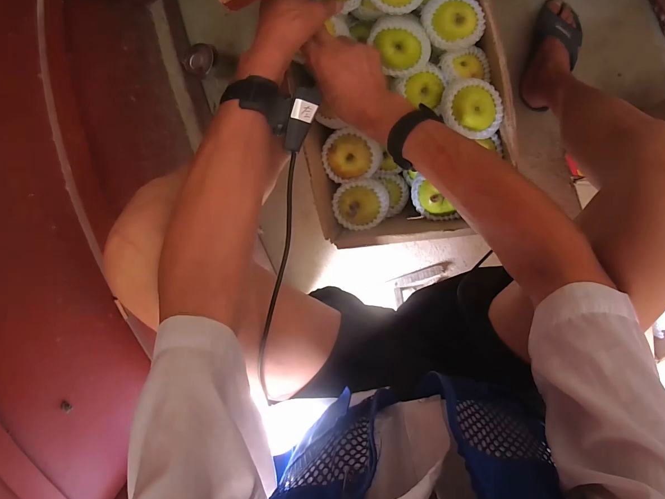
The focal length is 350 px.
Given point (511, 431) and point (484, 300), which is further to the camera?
point (484, 300)

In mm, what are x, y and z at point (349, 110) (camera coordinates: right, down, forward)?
(17, -155, 364)

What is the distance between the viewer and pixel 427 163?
314mm

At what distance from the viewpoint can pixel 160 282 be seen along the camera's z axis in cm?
26.3

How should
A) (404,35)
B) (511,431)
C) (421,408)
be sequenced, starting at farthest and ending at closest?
(404,35) → (421,408) → (511,431)

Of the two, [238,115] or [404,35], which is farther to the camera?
[404,35]

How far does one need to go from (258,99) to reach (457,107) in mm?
242

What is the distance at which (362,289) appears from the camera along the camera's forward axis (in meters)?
0.743

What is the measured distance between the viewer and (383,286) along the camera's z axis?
2.439ft

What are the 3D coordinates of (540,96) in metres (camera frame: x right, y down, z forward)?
(0.354, -0.271, 0.474)

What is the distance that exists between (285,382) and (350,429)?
0.151 m

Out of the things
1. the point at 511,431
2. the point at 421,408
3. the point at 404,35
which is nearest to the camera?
the point at 511,431

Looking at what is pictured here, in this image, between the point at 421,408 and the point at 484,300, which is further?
the point at 484,300

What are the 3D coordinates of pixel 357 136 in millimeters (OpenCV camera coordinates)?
(33, -157, 461)

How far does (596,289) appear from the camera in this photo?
0.616 ft

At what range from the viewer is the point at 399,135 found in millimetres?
333

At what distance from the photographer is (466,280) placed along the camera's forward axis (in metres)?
0.444

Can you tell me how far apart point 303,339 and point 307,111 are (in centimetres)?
25.0

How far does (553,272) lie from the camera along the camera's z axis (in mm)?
215

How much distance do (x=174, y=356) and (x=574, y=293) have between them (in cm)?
28.3

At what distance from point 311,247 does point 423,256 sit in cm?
25.1

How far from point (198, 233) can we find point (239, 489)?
19.5 cm

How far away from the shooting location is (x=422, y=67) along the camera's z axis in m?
0.396
